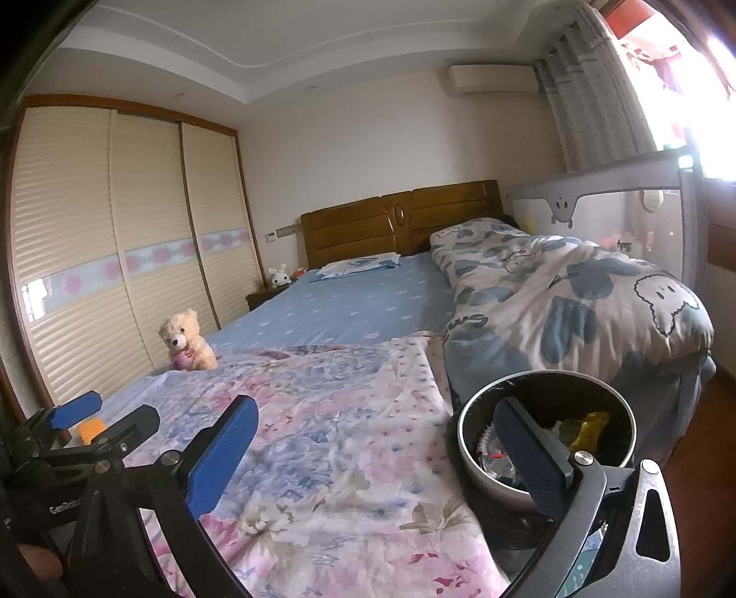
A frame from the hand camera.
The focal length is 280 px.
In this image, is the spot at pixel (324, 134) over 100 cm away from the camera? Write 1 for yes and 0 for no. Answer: 1
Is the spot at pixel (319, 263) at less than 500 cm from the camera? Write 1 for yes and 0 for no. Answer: 1
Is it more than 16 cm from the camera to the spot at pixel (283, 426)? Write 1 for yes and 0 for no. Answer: 1
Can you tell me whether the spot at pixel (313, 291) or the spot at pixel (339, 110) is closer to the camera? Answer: spot at pixel (313, 291)
